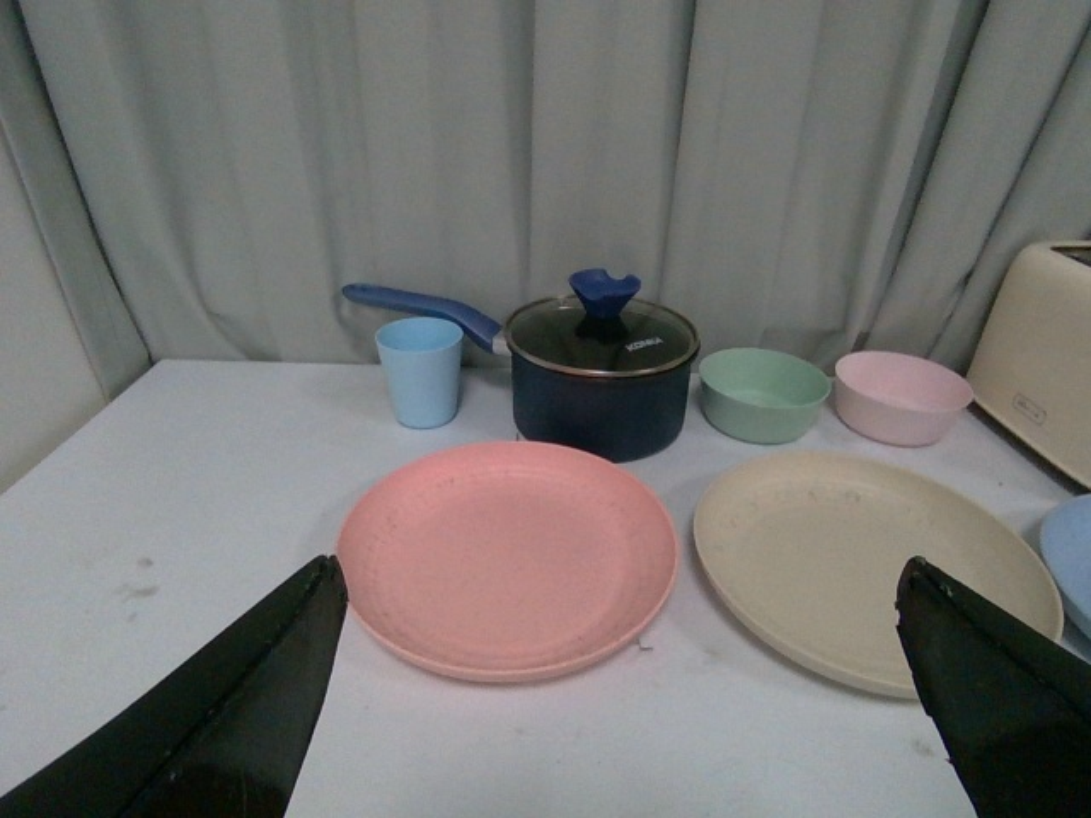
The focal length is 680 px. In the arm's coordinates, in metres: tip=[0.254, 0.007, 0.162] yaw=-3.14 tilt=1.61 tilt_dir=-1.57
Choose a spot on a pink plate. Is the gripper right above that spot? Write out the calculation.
Pink plate: at (502, 561)
Spot straight below the gripper: below the picture
Gap right in the picture ≈ -0.030 m
Gap up in the picture ≈ 0.287 m
Picture right, in the arm's axes = (cos(yaw), sin(yaw)) = (cos(-3.14), sin(-3.14)) = (-1.000, -0.002)
Picture up, in the arm's axes = (-sin(yaw), cos(yaw)) = (0.002, -1.000)
Move = gap right × picture right + gap up × picture up = -0.030 × (-1.000, -0.002) + 0.287 × (0.002, -1.000) = (0.031, -0.287) m
Goal = tip + move = (0.254, 0.007) + (0.031, -0.287) = (0.285, -0.280) m
Length of the move = √(0.031² + (-0.287)²) = 0.289 m
Lined up (within 0.02 m)? 0.289 ≥ 0.02, so no
